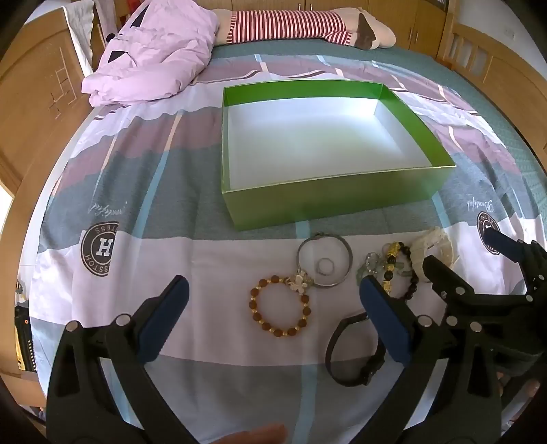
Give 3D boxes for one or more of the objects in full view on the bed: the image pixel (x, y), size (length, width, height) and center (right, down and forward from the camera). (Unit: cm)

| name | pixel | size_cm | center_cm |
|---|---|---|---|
| green box | [293, 151] | [29.9, 21.8, 7.3] | [7.8, -11.7, 25.5] |

